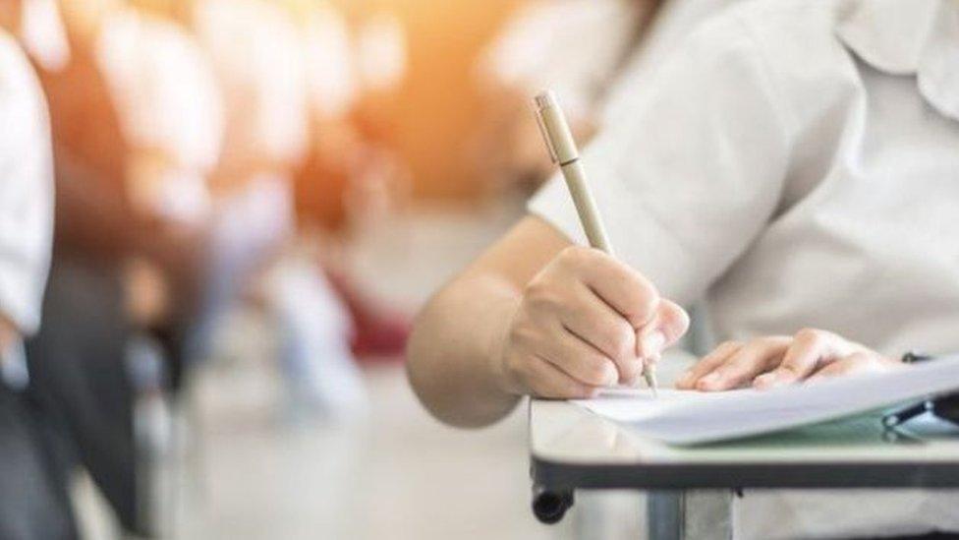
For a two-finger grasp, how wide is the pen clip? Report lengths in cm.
0.4
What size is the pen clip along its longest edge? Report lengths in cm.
2.7
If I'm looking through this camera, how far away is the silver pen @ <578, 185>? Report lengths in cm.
119.6
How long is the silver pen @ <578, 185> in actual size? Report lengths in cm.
13.1
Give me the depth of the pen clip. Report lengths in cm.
118.3
